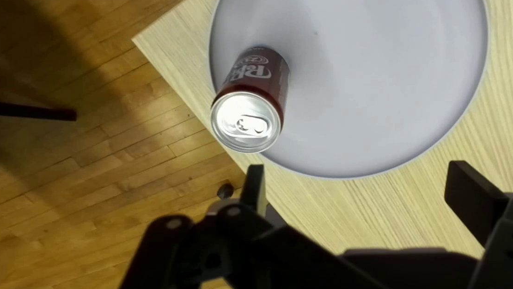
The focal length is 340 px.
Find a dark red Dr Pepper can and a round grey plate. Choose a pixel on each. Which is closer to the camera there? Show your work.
Dark red Dr Pepper can: at (250, 100), depth: about 24.5 cm
Round grey plate: at (386, 67), depth: about 33.6 cm
Comparison: 24.5 < 33.6
Closer to the camera: dark red Dr Pepper can
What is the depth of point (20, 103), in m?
1.212
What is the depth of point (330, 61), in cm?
33.4
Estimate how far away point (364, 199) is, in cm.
43.2
